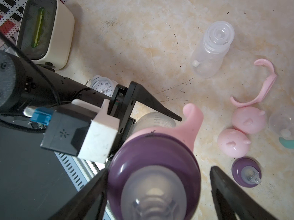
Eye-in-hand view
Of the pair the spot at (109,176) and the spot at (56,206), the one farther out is the spot at (56,206).
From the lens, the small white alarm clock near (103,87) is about 14.4 inches away.
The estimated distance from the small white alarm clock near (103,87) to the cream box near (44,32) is 9.2 inches.
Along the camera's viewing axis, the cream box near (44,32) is 15.3 inches out.
